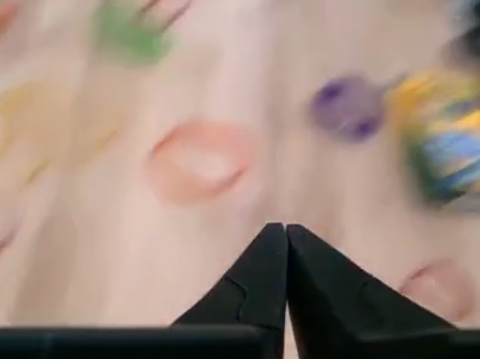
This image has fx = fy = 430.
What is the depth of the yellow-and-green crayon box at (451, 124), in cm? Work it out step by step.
True span ≈ 11.1 cm
Edges: (435, 73), (479, 207)
Span in pixels = √((479 − 435)² + (207 − 73)²) = 141 px
Distance = focal length × true span ÷ span in pixels = 430 × 11.1 ÷ 141 = 33.9 cm
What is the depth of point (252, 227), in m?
0.278
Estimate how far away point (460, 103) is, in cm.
33.5
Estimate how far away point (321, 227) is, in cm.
28.7
